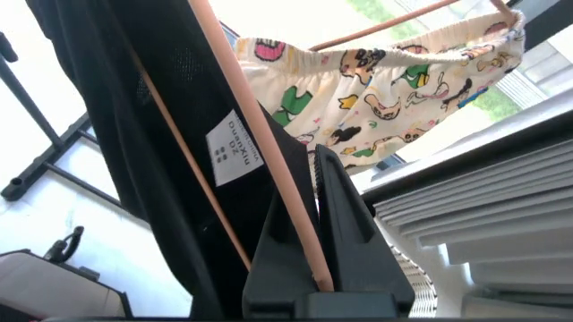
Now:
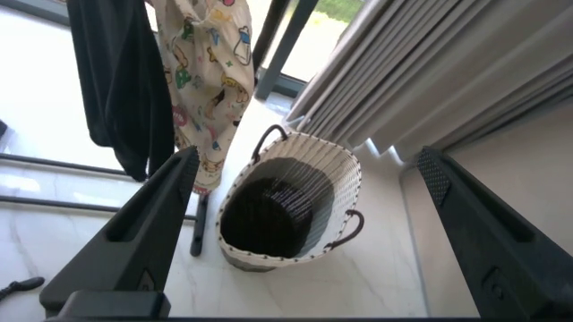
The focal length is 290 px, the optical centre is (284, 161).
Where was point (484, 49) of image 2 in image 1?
out of view
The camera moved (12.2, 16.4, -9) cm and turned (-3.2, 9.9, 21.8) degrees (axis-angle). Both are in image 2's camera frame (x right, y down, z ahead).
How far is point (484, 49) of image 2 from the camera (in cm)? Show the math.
Same point in image 1: out of view, so can't triangulate
Depth ≈ 102.9 cm
